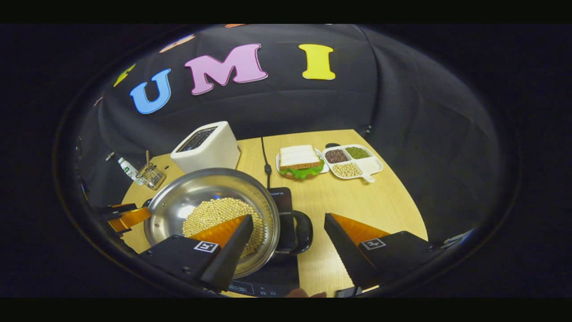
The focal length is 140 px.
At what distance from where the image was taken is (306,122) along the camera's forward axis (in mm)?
652

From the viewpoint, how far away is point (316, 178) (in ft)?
1.063

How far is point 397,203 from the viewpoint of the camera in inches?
9.01

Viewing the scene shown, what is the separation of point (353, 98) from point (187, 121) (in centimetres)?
94.6

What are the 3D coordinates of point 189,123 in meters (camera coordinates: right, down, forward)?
(-0.573, -0.325, 0.577)

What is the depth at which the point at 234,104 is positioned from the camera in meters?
0.540

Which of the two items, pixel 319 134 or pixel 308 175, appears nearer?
pixel 308 175

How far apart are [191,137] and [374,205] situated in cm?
52.1

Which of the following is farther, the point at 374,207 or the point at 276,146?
the point at 276,146

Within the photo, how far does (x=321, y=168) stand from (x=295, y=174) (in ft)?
0.214

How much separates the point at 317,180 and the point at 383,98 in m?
0.705

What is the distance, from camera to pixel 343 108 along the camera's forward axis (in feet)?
1.914

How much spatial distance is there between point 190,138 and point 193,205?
231 mm

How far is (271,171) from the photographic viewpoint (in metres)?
0.365

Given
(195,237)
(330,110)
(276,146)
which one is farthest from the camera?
(330,110)

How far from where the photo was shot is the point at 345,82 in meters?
0.456

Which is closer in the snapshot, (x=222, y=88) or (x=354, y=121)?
(x=222, y=88)

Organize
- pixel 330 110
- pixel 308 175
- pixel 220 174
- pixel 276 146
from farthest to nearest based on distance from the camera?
pixel 330 110 → pixel 276 146 → pixel 308 175 → pixel 220 174

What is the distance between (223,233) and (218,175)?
0.444 ft

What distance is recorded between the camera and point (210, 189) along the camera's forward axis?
0.706ft

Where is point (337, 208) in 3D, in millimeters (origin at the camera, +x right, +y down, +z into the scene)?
(105, 85, 254)

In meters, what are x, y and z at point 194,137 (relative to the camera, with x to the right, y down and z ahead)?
(-0.262, -0.110, 0.304)

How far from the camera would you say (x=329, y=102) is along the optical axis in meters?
0.559
